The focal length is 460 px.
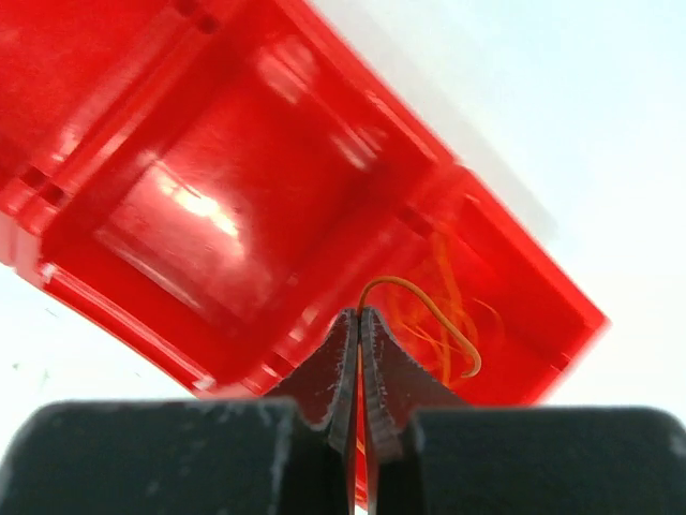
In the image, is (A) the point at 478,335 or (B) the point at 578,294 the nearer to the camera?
(B) the point at 578,294

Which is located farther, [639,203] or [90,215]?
[639,203]

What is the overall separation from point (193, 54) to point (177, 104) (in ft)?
0.107

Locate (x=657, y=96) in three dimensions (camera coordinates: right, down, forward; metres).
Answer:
(0.212, -0.109, 0.301)

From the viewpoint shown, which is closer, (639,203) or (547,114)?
(547,114)

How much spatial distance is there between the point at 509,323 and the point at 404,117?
0.463 ft

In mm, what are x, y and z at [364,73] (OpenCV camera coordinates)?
(9, -77, 195)

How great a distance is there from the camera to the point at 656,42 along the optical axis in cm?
29.4

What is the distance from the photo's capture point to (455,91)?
27.9 centimetres

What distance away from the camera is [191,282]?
27.2 cm

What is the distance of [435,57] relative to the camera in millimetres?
274

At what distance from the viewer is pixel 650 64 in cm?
29.6

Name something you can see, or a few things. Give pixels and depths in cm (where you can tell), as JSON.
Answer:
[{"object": "thin orange cable", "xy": [445, 321]}, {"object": "red tray", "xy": [114, 295], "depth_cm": 23.2}]

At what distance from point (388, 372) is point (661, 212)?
0.319 metres

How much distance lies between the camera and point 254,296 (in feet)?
0.913

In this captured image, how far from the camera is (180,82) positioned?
0.188 m

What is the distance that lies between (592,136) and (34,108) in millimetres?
329

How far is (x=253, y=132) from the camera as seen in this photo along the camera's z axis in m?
0.263
